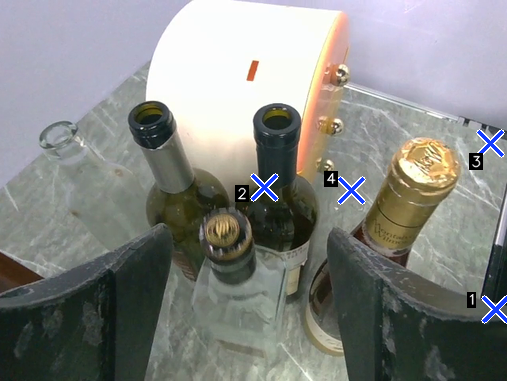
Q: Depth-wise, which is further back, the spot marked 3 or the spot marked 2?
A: spot marked 3
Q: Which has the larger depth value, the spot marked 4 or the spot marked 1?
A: spot marked 4
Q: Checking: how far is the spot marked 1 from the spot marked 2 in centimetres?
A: 19.4
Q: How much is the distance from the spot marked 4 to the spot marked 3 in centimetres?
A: 25.8
